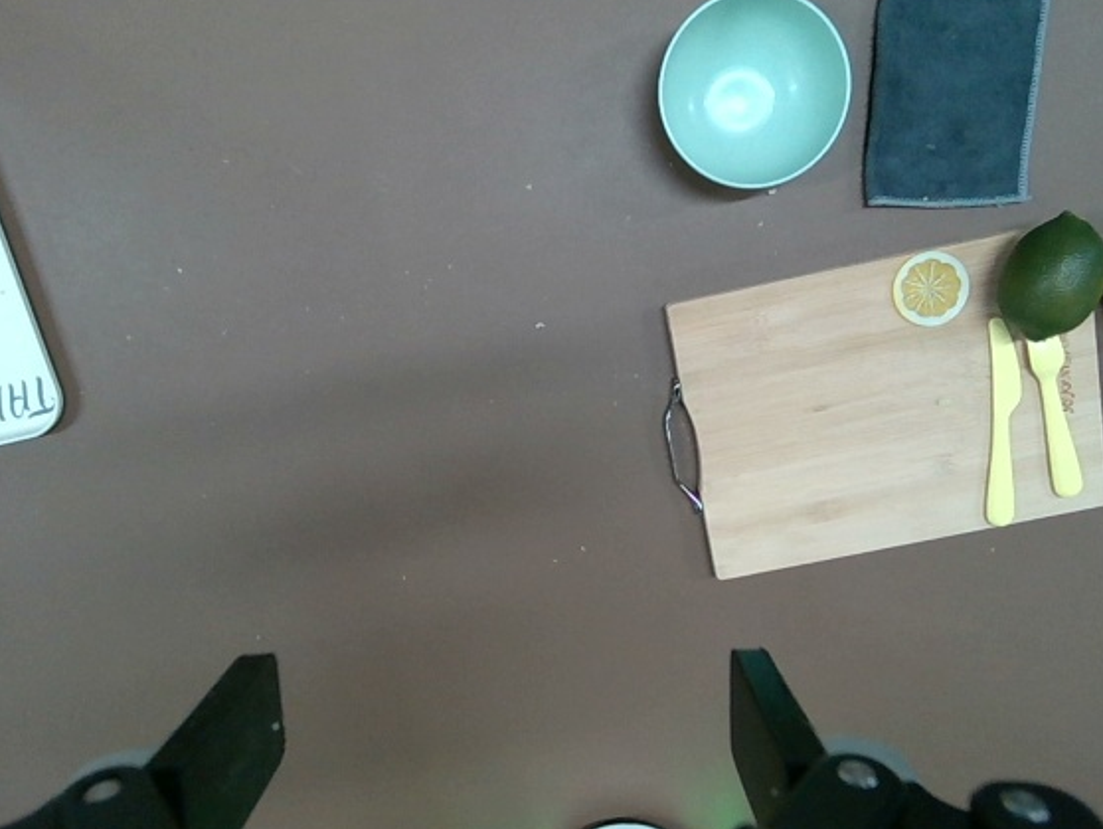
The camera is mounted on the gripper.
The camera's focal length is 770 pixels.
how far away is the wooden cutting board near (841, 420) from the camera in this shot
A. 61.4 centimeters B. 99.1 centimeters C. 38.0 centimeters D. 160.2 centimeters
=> A
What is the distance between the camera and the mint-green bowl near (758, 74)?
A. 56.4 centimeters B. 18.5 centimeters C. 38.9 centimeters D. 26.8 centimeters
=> A
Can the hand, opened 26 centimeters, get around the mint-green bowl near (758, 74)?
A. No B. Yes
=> B
